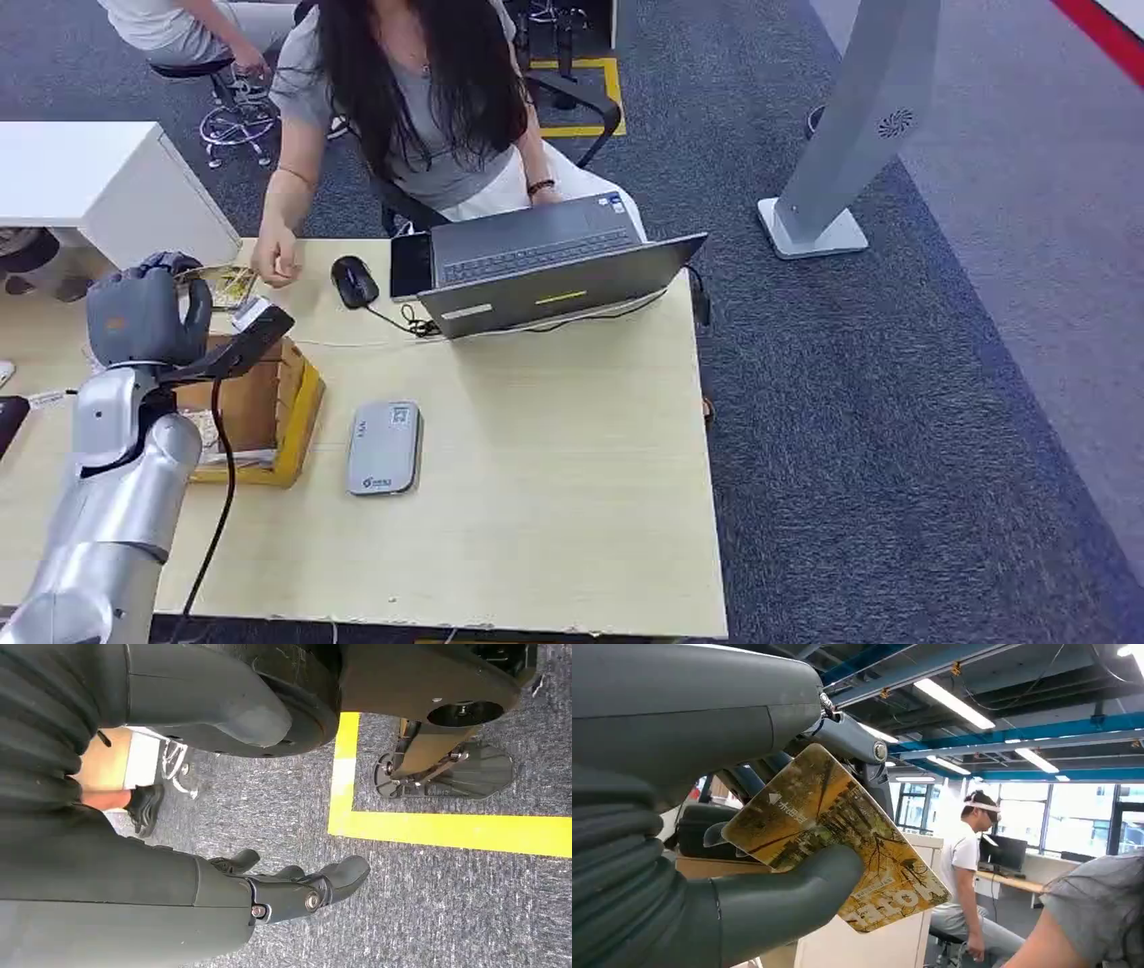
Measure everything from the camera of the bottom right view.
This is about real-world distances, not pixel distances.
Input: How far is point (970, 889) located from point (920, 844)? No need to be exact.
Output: 116 centimeters
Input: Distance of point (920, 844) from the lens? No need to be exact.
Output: 39 centimeters
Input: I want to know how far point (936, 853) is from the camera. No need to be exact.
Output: 41 centimeters
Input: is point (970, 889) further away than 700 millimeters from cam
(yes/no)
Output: yes
